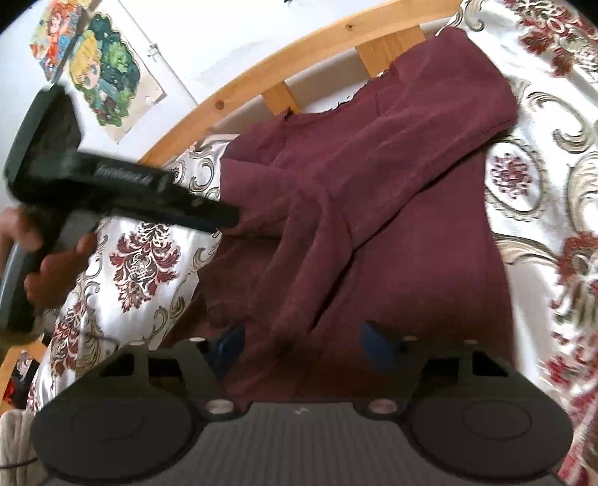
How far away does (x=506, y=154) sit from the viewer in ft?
0.565

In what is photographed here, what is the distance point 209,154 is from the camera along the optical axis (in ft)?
1.657

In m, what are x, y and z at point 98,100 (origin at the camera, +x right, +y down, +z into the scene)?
(-0.581, -0.454, 0.526)

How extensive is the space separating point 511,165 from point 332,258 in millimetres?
173

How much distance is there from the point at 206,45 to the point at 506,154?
581mm

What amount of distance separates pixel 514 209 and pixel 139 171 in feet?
0.875

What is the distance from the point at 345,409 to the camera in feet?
0.179

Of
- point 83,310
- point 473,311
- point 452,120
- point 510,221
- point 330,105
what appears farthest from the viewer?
point 330,105

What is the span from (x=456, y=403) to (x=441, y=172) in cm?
20.0

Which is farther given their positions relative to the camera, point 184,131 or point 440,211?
point 184,131

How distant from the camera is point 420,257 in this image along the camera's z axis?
0.184m

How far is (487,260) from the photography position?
14.8cm

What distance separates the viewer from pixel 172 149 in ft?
1.836

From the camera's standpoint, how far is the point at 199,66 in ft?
1.530

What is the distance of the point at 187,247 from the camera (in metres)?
0.441

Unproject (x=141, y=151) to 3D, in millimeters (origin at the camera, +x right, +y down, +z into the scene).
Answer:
(-462, -310, 651)

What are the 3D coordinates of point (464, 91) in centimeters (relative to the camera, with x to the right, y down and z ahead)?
(15.2, -15.8, 19.1)

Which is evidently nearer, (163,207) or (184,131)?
(163,207)

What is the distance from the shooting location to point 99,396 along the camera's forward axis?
1.90 inches

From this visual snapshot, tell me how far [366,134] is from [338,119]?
10.0 cm

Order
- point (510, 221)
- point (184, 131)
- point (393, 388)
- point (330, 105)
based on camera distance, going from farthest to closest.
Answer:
point (184, 131)
point (330, 105)
point (510, 221)
point (393, 388)

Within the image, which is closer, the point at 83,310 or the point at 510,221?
the point at 510,221

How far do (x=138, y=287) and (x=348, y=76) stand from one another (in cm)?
52.3
